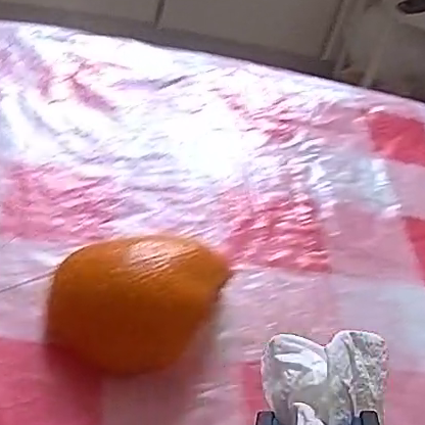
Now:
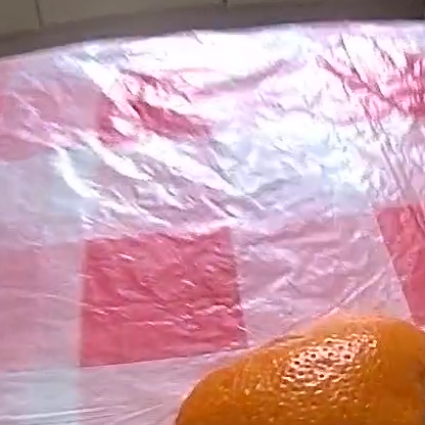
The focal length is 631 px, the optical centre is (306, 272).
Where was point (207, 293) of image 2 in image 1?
[90, 211]
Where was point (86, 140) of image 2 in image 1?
[28, 94]
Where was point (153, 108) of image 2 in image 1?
[81, 85]
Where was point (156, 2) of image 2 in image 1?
[97, 7]
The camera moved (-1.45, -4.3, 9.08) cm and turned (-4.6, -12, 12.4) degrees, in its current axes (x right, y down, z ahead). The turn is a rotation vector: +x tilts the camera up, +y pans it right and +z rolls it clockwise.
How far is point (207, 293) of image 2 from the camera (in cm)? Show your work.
In image 1: (90, 211)
Lens distortion: too large to triangulate
Depth: about 20.6 cm
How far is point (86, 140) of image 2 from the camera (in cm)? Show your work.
In image 1: (28, 94)
Lens distortion: too large to triangulate
Depth: about 26.0 cm
